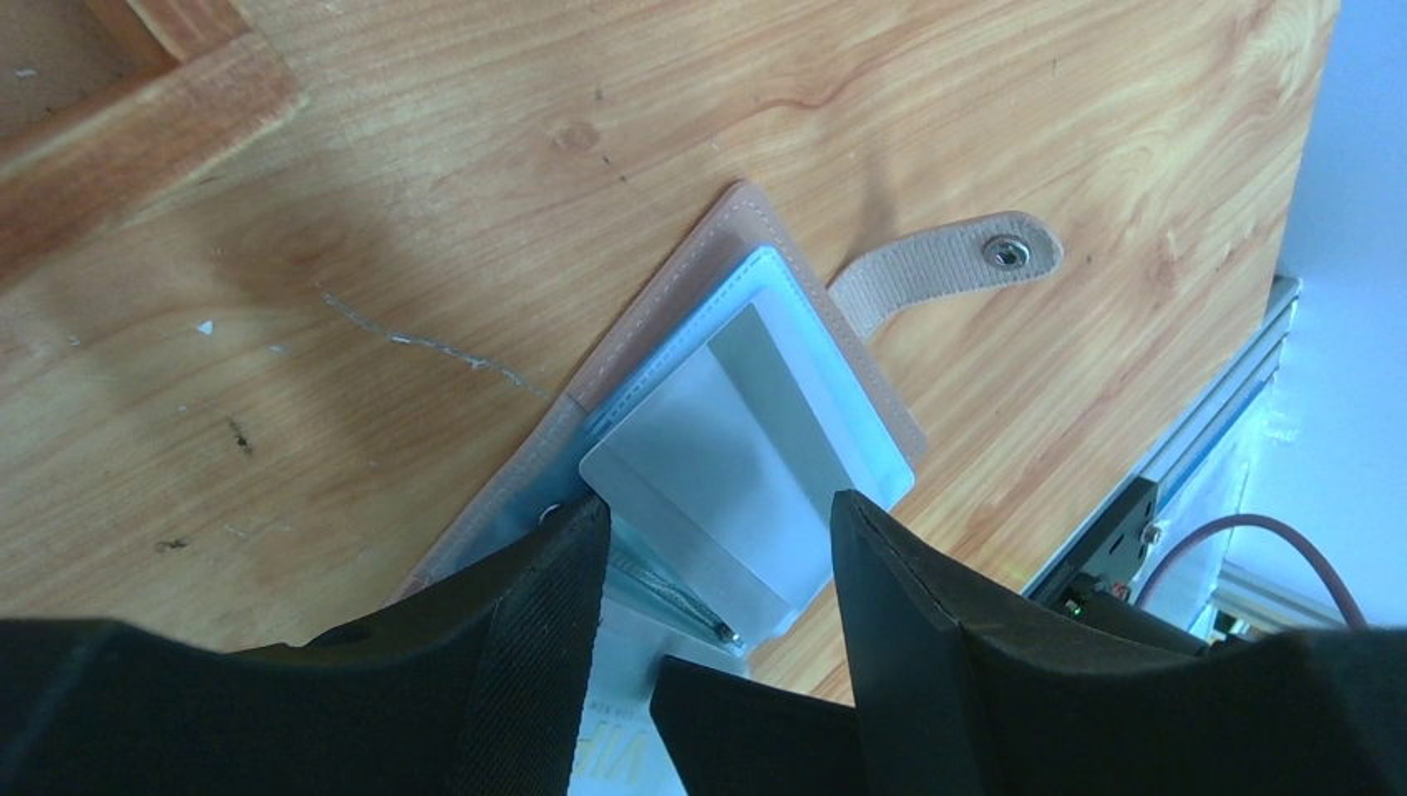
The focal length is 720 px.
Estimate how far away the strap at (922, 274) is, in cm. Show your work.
Real size ≈ 5.1 cm
Edges: (837, 304), (1050, 230)
Apparent size = √((1050 − 837)² + (304 − 230)²) = 225 px
Distance = focal length × real size ÷ apparent size = 720 × 5.1 ÷ 225 = 16.3 cm
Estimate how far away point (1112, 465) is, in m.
0.357
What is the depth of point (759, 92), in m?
0.145
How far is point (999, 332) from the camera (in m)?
0.240
